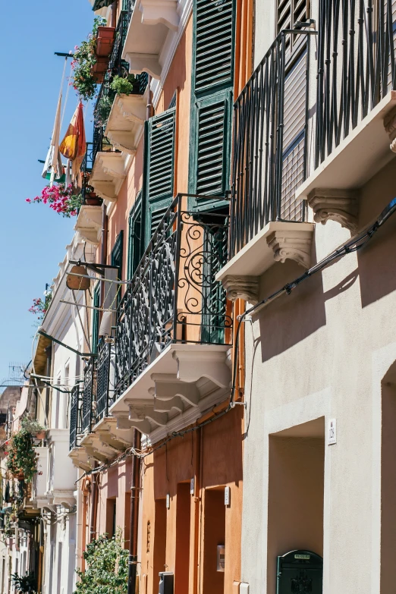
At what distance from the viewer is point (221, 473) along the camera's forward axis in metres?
9.23

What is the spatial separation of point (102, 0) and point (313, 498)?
13.0 m

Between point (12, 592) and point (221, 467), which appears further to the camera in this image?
point (12, 592)

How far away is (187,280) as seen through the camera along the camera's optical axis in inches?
340

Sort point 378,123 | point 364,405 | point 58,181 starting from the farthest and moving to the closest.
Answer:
point 58,181 → point 364,405 → point 378,123

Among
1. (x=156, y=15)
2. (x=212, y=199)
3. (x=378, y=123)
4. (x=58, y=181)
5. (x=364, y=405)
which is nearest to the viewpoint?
(x=378, y=123)

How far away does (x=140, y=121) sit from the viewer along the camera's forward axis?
48.1ft

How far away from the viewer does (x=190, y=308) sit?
1027cm

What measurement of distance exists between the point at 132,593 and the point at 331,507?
9138 millimetres

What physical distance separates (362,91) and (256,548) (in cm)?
384

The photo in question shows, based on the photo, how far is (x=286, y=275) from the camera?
7.06 meters

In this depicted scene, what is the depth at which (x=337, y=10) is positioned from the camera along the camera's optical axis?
5445 millimetres

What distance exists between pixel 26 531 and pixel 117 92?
26.7 meters

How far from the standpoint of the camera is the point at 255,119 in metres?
7.30

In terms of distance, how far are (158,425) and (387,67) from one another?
29.0 ft

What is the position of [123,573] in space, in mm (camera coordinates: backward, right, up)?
(-14883, -1089, -4036)

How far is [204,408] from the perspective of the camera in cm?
1015

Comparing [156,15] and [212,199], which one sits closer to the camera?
[212,199]

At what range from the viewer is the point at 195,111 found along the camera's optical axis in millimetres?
10016

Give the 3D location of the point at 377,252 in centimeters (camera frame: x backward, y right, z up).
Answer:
(-526, 92, 23)

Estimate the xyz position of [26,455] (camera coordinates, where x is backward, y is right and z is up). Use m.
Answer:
(-30.25, -5.09, -4.70)

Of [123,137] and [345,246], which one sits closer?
[345,246]

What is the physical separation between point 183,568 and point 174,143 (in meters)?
4.96
